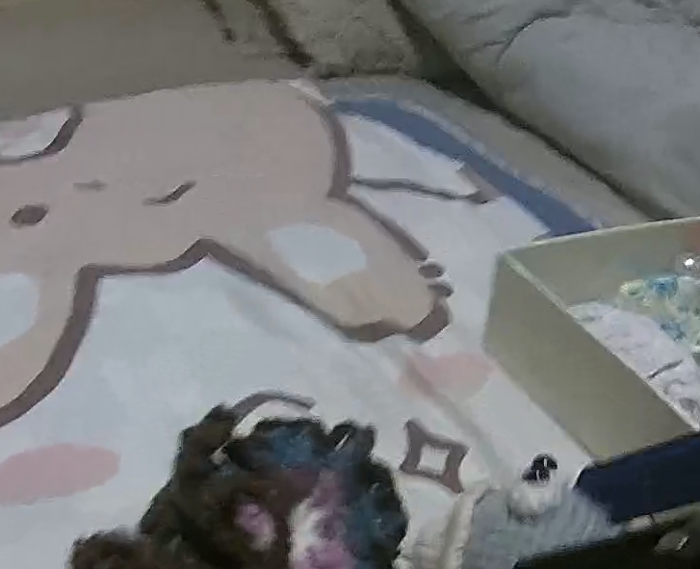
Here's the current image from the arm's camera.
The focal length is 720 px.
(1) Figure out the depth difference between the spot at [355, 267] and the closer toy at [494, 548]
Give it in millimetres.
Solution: 203 mm
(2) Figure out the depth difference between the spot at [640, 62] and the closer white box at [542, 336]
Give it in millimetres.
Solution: 289 mm
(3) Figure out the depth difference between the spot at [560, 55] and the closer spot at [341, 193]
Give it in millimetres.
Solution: 182 mm
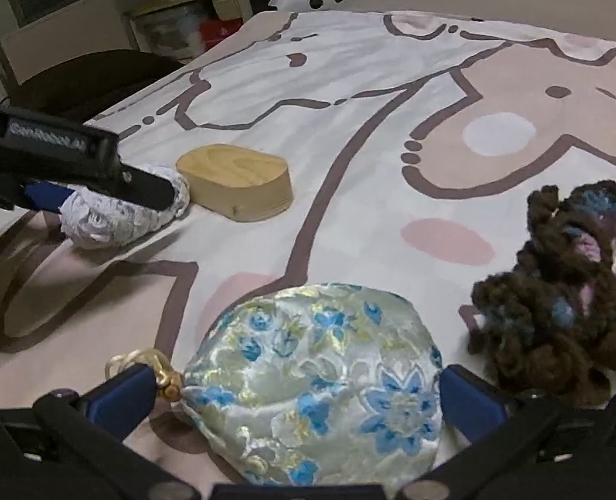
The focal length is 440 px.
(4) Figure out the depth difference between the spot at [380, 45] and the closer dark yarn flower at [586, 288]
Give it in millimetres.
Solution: 324 mm
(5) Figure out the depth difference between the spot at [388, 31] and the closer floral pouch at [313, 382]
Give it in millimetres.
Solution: 339 mm
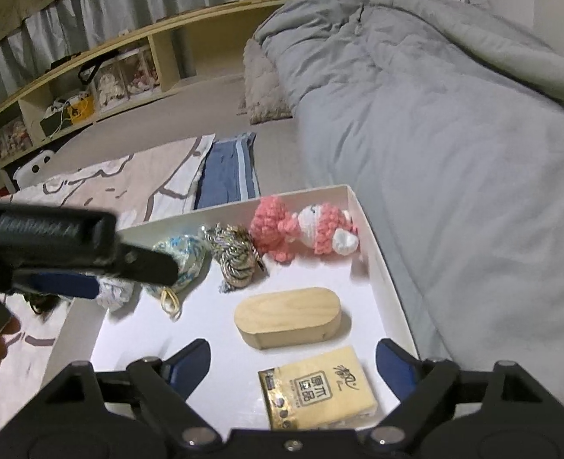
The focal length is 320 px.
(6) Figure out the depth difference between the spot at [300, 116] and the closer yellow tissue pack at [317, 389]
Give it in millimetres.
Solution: 375 mm
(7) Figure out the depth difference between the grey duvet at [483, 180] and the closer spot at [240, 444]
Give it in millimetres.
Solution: 153 mm
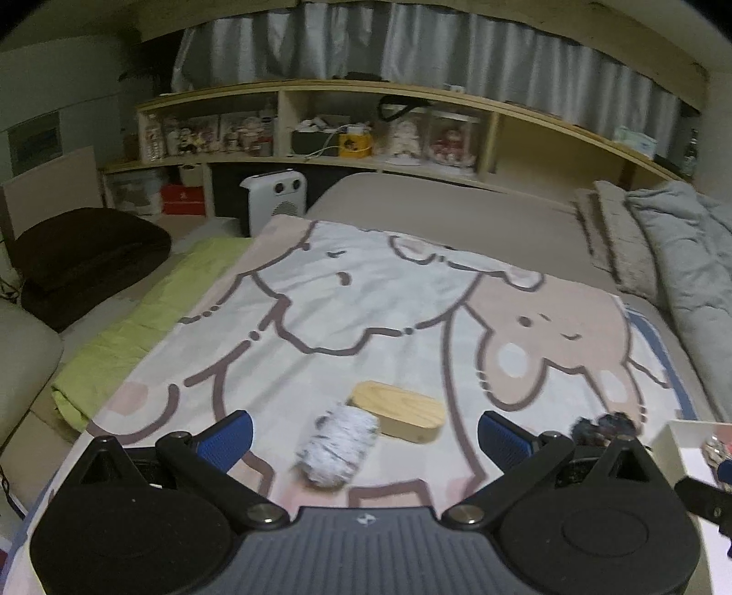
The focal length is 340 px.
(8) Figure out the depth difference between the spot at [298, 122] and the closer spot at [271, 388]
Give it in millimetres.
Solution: 764 mm
